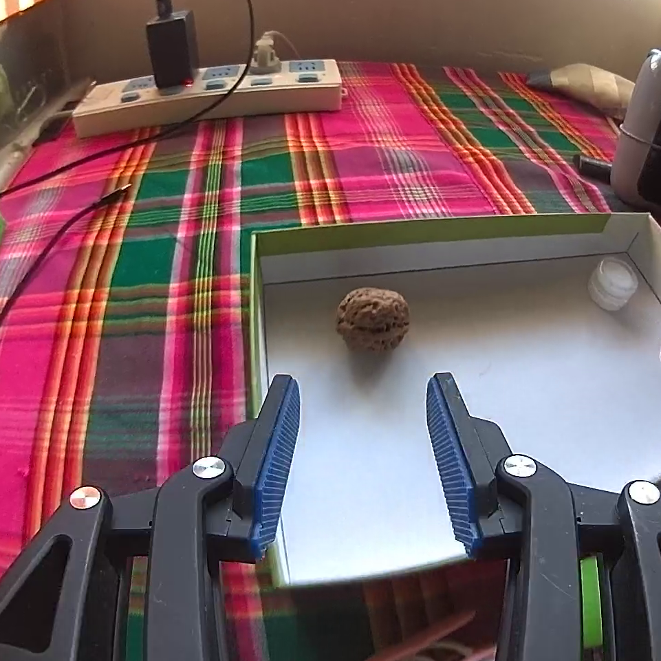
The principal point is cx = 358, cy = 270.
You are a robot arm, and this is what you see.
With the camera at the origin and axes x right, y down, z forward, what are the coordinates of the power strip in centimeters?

(-12.9, -15.6, 32.4)

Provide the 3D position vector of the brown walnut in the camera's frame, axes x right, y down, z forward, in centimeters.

(0.5, 1.7, 17.1)

